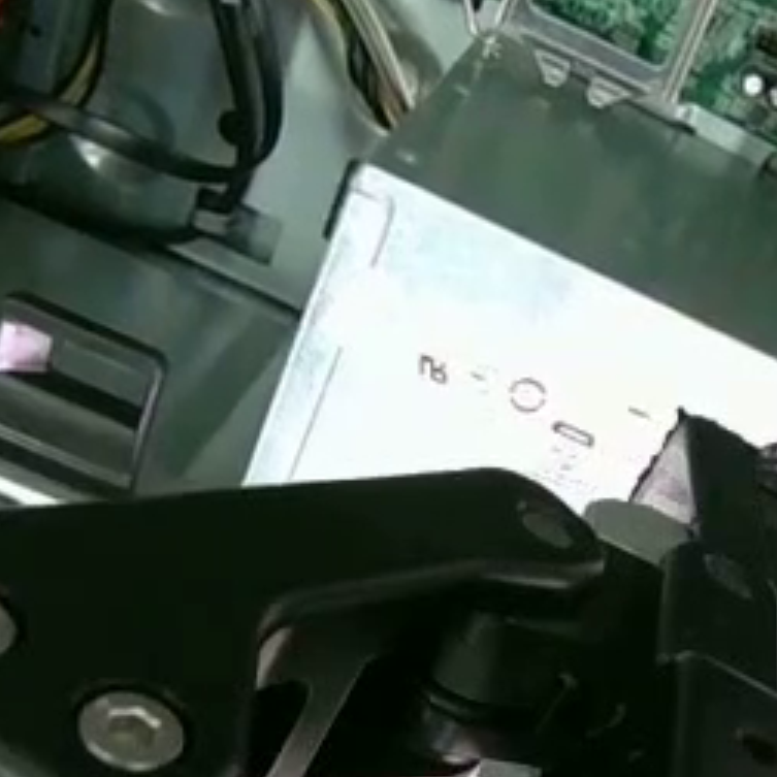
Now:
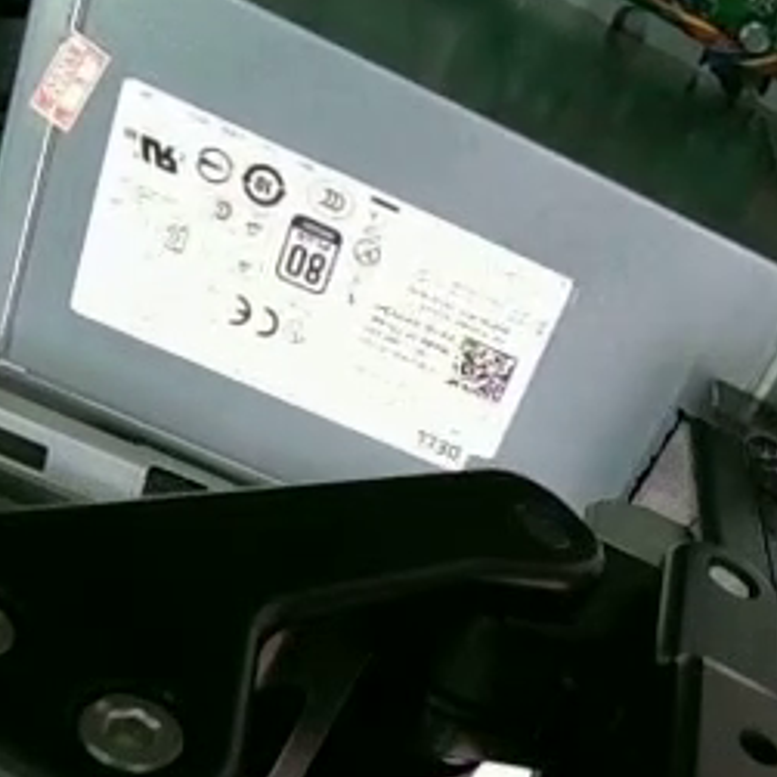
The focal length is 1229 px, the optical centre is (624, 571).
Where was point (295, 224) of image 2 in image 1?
[554, 429]
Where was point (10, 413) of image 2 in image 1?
hidden
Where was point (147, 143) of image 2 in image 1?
[423, 360]
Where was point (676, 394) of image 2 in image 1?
out of view
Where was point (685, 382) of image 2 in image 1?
out of view
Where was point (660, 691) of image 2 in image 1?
on the gripper
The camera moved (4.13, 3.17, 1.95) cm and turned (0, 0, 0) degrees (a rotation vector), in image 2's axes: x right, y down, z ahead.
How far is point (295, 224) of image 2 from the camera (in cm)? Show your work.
Match in image 1: (554, 429)
Lens distortion: small
Corrected for the turn = (554, 429) rotated by (0, 0, 0) degrees = (554, 429)
Shift in x = 554 - 295 = 259 px
Pixels from centre = 554 - 624 = -70 px
Depth = (focal length * move right - pixels from centre * move ahead) / shift = (1229 * 4.13 - (-70) * 1.95) / 259 = (5075.77 - (-136.5)) / 259 = 5212.27 / 259 = 20.1 cm
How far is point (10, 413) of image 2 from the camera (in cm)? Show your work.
Match in image 1: hidden, so can't triangulate
Depth ≈ 21.1 cm
